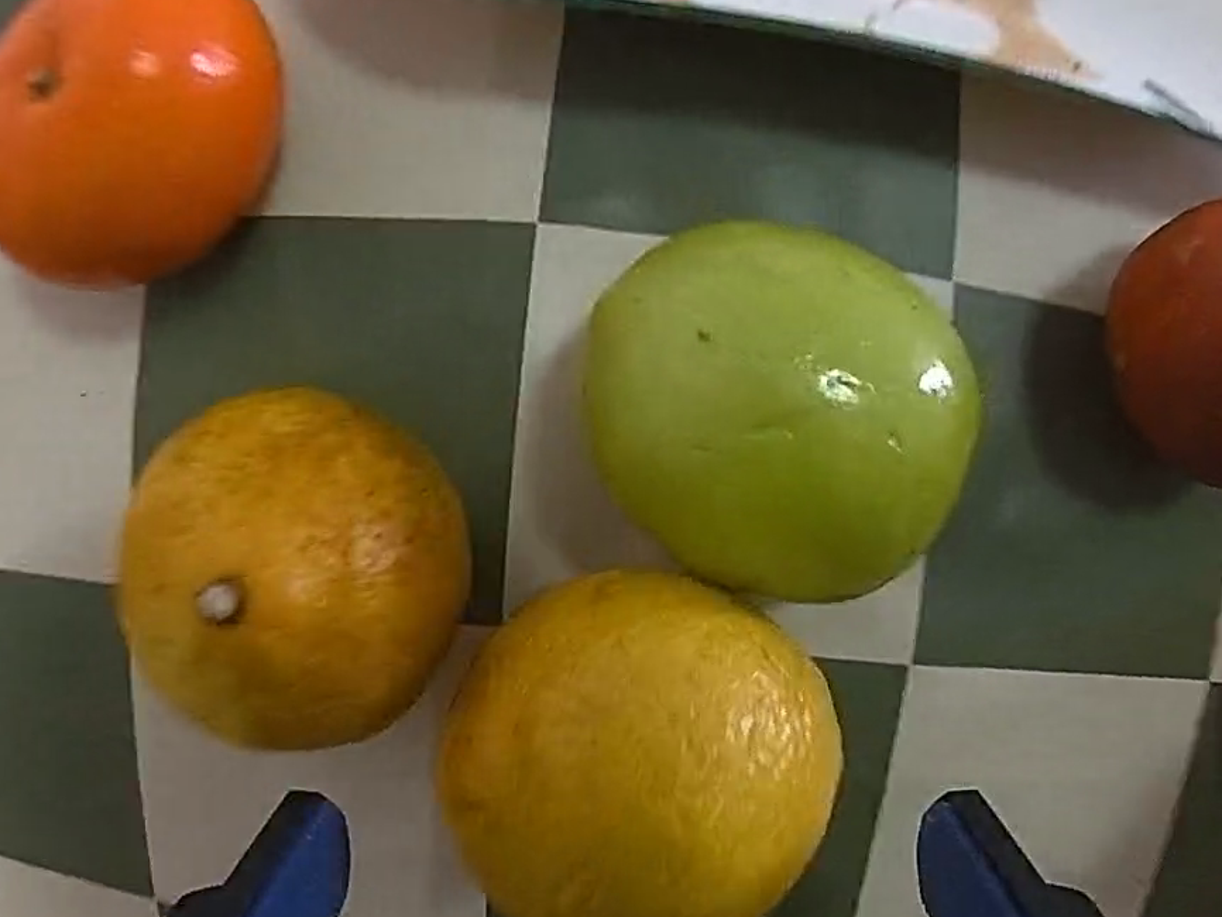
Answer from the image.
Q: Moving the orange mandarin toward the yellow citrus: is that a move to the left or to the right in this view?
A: right
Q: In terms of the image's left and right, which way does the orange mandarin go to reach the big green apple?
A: right
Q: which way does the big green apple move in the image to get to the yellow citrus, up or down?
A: down
